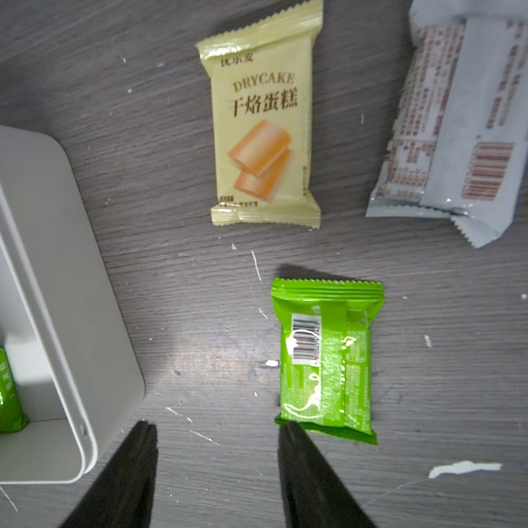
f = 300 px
(1) Q: how far are the fingertips from the green packet at [325, 361]?
[A] 14 centimetres
[B] 8 centimetres
[C] 4 centimetres
Solution: [B]
(2) how far do my fingers have to go to hit the storage box at [34, 255], each way
[A] right by 9 centimetres, up by 3 centimetres and forward by 6 centimetres
[B] left by 9 centimetres, down by 3 centimetres and forward by 6 centimetres
[C] right by 9 centimetres, down by 3 centimetres and forward by 6 centimetres
[D] left by 9 centimetres, up by 3 centimetres and forward by 6 centimetres
Solution: [D]
(3) how to center the jaws on the pale yellow packet at [264, 124]? left or right, up or down, how much
[A] right by 2 centimetres and up by 8 centimetres
[B] right by 2 centimetres and down by 8 centimetres
Solution: [A]
(4) How far ahead of your fingertips is the pale yellow packet at [264, 124], counting only the way the gripper faces?
[A] 3 centimetres
[B] 15 centimetres
[C] 5 centimetres
[D] 9 centimetres
Solution: [D]
